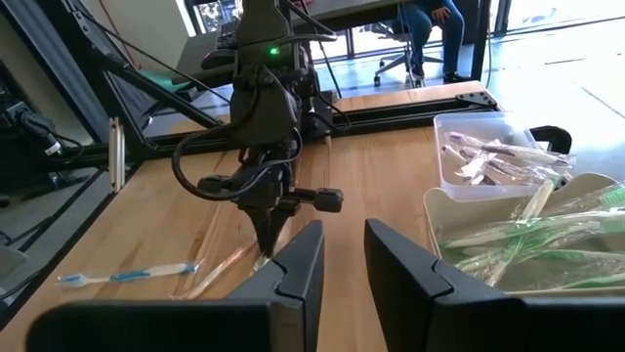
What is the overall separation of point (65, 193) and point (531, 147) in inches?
115.72

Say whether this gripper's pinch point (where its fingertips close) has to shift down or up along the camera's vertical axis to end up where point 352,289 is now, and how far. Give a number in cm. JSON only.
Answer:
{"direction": "down", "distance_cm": 11.2}

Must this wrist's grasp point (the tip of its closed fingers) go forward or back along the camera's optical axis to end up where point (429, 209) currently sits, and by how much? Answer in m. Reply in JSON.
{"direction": "forward", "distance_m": 0.242}

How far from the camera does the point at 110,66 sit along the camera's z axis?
1.882ft

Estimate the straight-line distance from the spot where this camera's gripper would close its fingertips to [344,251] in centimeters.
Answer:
31.2

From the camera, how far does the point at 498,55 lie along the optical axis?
9.747 feet

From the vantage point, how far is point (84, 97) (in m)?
2.561

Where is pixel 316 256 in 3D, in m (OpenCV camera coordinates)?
(0.000, 0.019, 0.077)

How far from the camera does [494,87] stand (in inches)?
99.65

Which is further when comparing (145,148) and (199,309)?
(145,148)

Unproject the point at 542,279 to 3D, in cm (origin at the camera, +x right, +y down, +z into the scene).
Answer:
(21.1, 9.7, 29.7)

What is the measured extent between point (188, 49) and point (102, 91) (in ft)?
2.184

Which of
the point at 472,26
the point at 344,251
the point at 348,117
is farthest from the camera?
the point at 472,26

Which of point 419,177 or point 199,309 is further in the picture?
point 419,177

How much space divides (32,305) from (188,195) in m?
0.251

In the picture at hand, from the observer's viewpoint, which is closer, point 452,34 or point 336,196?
point 336,196

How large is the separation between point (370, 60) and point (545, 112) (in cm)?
191.4

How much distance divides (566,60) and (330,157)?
3.100 m

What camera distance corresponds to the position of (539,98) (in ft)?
7.476

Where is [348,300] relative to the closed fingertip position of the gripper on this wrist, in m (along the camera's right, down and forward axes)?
(0.022, 0.120, 0.245)

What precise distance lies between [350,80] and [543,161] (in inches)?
116.70

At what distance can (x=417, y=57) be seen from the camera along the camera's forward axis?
271.2 cm

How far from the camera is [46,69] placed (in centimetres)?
236.1

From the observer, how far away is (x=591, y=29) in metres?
3.010

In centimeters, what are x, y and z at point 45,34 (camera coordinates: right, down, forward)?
(-201.4, -104.0, 231.0)

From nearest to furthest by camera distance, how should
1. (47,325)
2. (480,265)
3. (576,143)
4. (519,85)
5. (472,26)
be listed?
(47,325)
(480,265)
(576,143)
(519,85)
(472,26)

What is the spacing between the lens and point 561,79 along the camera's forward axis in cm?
244.0
